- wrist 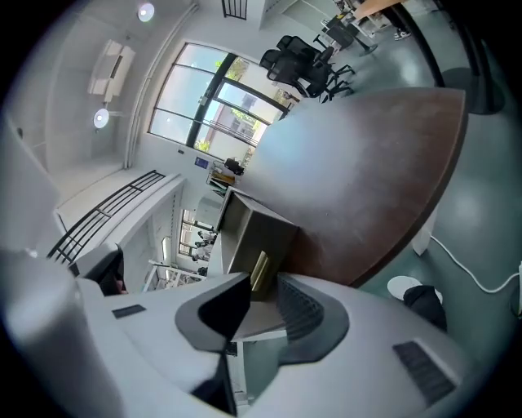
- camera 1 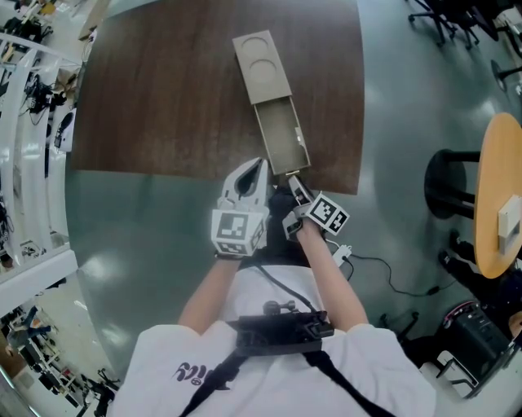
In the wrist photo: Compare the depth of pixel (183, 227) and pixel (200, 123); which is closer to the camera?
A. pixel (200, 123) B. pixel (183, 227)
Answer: A. pixel (200, 123)
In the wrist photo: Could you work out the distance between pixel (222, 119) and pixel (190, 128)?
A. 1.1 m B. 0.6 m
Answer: A. 1.1 m
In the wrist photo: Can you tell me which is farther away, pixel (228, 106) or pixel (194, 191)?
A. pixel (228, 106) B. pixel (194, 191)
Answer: B. pixel (194, 191)
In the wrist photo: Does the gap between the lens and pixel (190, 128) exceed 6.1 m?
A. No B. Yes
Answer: A. No
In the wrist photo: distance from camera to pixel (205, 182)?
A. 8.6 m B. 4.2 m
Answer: B. 4.2 m
